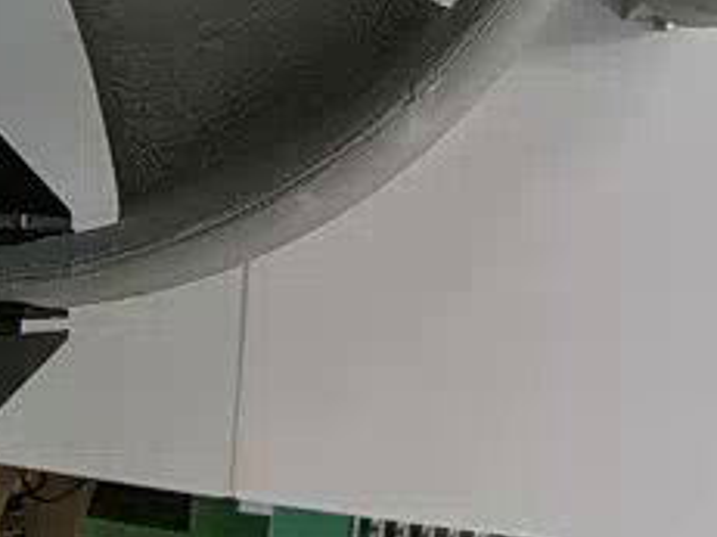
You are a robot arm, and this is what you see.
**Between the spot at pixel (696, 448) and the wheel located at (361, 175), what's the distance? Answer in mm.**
Straight line: 306 mm.

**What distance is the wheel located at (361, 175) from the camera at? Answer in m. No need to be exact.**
Maybe 0.12 m.

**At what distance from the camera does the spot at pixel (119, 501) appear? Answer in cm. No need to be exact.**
It's about 124 cm away.

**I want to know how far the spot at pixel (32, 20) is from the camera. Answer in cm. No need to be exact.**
Depth: 37 cm.

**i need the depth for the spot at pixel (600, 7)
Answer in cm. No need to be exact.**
The depth is 34 cm.

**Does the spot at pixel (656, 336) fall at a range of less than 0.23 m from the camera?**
no

